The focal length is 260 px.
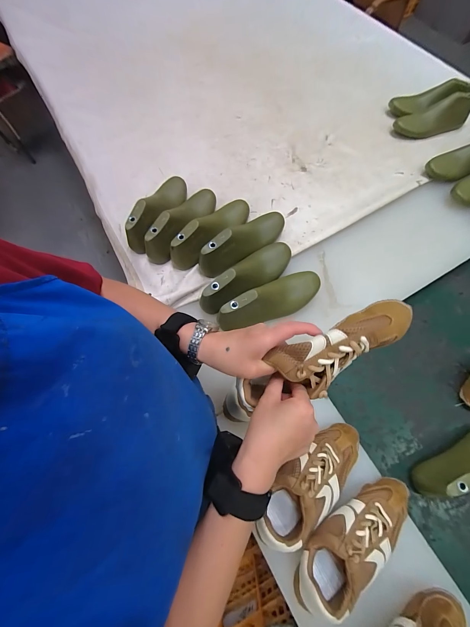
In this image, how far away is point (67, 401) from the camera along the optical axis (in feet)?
0.561

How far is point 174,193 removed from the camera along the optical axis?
667 mm

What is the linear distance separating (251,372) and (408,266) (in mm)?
571

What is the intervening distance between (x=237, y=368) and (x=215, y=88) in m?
0.947

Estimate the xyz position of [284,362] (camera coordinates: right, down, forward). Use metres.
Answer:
(0.059, 0.057, 0.303)

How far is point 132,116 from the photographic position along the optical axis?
0.863 m

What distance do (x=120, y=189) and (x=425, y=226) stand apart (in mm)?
825

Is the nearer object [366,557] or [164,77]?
[366,557]

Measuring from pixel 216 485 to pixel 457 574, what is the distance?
530mm

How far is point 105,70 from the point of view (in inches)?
37.56

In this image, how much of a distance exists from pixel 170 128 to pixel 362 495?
41.39 inches

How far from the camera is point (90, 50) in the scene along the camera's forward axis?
0.986 metres

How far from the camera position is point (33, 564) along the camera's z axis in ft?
0.411

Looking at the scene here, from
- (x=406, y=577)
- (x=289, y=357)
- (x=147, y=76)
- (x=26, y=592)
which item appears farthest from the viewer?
(x=147, y=76)

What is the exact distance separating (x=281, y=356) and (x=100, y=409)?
194 mm

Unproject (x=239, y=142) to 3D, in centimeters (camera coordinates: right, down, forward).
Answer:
(1.5, -52.2, 78.3)

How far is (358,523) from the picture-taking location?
0.394 m

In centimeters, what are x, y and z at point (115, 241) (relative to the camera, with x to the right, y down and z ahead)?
(-31.4, -18.9, 67.4)

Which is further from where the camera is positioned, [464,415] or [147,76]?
[147,76]

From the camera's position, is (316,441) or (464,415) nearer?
(316,441)

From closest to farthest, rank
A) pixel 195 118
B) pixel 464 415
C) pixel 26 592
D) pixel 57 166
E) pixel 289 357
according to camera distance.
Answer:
1. pixel 26 592
2. pixel 289 357
3. pixel 464 415
4. pixel 195 118
5. pixel 57 166

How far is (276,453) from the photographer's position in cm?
26.2

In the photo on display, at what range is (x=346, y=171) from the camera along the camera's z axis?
76.5 centimetres
